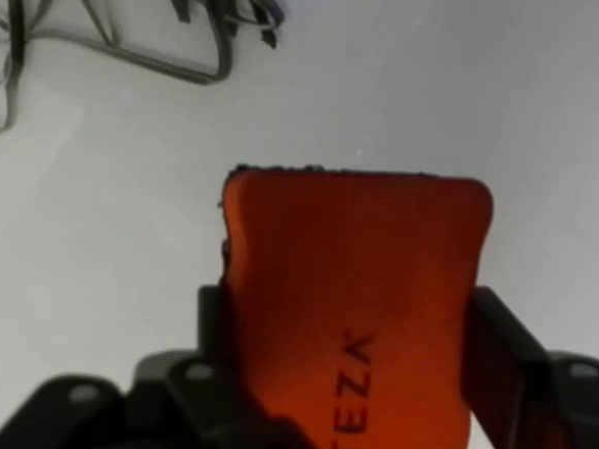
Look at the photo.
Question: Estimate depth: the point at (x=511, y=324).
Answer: 15.0 cm or so.

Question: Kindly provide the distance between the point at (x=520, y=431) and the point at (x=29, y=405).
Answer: Just about 8.5 cm.

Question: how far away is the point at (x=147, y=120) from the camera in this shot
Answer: The point at (x=147, y=120) sits about 23.7 cm away.

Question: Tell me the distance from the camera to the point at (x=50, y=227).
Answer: Looks like 23.7 cm.

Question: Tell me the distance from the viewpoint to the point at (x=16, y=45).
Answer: Approximately 22.8 cm.

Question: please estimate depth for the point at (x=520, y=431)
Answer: Around 13.8 cm.

